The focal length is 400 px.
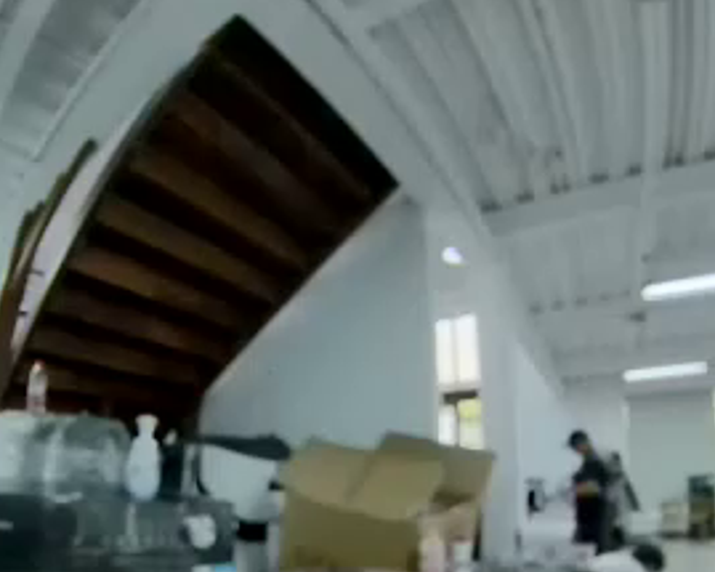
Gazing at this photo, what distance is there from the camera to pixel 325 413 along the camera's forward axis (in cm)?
210.1

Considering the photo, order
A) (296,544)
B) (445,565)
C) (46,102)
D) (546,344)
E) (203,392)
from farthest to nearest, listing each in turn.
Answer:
(546,344) → (203,392) → (46,102) → (296,544) → (445,565)

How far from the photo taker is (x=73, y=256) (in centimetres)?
154.7

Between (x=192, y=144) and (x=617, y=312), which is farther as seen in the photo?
(x=617, y=312)

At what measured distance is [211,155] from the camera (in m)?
1.733

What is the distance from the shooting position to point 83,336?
1915mm

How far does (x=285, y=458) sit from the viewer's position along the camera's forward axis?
5.962ft

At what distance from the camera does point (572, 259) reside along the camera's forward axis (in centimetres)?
323.5

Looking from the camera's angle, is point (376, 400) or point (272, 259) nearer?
point (376, 400)

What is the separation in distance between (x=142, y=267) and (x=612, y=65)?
2.457 m

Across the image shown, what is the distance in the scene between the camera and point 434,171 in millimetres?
2024

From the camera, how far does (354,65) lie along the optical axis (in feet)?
4.890

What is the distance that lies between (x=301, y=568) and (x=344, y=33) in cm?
186.8

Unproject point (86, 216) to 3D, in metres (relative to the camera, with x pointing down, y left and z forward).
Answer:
(-0.336, 1.123, 1.497)

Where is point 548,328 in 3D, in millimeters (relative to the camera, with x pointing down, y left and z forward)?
(428, -2211, 4417)

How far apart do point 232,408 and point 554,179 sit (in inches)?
99.64

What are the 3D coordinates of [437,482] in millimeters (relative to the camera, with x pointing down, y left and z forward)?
(586, -252, 1101)

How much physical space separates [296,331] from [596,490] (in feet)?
10.607

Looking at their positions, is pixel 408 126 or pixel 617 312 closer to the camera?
pixel 408 126

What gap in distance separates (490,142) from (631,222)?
138.6cm

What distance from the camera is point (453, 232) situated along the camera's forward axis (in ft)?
8.183

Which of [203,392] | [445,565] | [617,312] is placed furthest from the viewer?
[617,312]

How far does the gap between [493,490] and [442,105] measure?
2.243 meters
